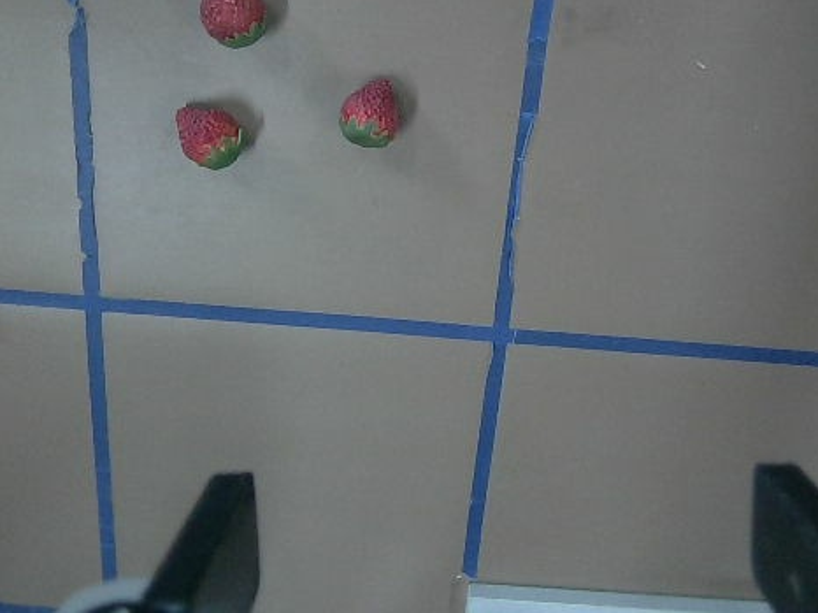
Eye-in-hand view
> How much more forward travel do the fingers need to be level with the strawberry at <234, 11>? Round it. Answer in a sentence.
The fingertips would draw level with the strawberry at <234, 11> after a forward move of 25 centimetres.
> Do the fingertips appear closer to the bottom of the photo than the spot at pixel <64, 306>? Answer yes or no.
Yes.
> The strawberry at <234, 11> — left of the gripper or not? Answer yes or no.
yes
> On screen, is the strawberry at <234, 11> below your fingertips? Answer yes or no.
No.
